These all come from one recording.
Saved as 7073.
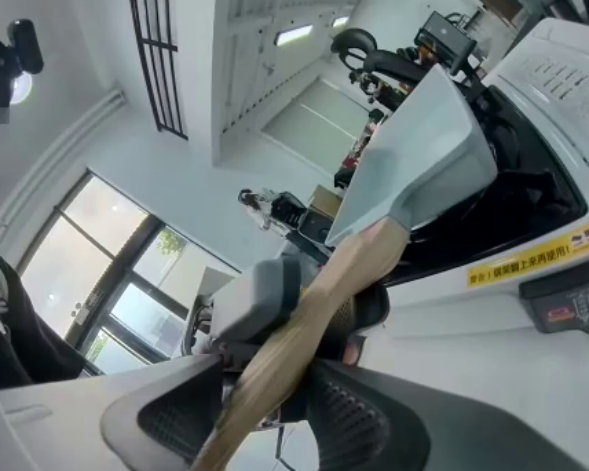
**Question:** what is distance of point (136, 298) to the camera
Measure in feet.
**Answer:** about 7.8 ft

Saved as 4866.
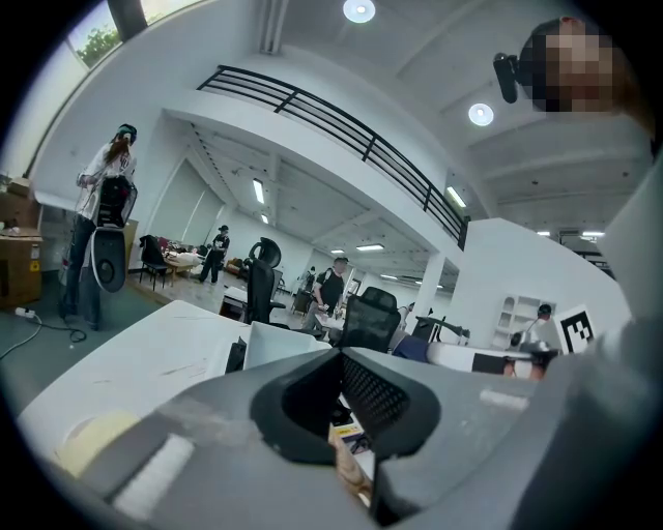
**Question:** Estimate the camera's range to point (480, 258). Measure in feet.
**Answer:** about 8.8 ft

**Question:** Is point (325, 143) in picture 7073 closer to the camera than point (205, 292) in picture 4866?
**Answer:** nope

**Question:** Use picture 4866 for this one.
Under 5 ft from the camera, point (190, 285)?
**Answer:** nope

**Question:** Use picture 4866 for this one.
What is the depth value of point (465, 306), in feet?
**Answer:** about 8.7 ft

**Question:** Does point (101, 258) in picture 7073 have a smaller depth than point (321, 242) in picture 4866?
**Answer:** yep

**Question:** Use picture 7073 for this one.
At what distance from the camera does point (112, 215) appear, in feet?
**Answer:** about 8.5 ft

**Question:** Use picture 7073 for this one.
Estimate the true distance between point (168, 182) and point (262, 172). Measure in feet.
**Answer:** about 4.9 ft

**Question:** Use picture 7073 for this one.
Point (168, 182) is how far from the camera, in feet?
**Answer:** about 9.3 ft

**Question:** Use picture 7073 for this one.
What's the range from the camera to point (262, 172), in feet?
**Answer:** about 11.1 ft

